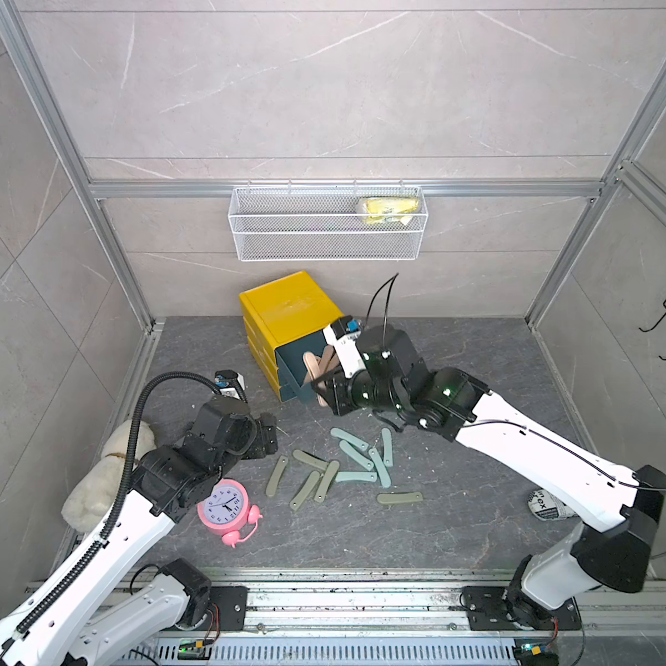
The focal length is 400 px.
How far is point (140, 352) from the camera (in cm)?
122.3
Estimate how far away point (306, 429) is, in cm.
99.5
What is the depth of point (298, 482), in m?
0.910
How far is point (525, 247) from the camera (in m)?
1.077
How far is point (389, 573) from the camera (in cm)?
81.9
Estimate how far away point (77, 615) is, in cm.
41.2
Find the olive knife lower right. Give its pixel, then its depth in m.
(385, 498), 0.882 m
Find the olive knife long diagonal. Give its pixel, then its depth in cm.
(333, 468), 91.9 cm
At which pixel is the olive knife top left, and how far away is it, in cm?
(313, 460), 93.9 cm
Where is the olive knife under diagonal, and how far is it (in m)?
(297, 501), 0.878 m
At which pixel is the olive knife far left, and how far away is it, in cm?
(270, 488), 89.3 cm
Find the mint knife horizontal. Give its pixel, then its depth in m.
(341, 477), 0.905 m
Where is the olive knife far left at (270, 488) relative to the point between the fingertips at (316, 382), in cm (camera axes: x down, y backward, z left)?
24.6, -18.0, 10.2
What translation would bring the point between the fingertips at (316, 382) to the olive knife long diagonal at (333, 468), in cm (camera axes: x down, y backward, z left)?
21.0, -20.6, -3.7
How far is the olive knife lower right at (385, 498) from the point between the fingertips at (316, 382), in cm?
34.7
